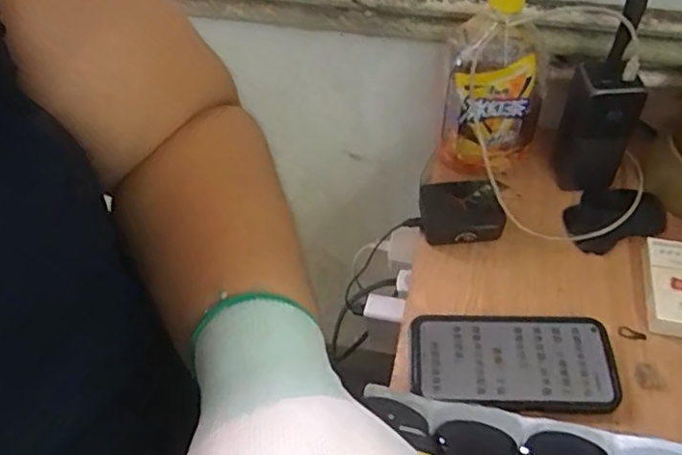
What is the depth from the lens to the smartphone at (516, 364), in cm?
51.0
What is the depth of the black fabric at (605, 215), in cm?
60.6
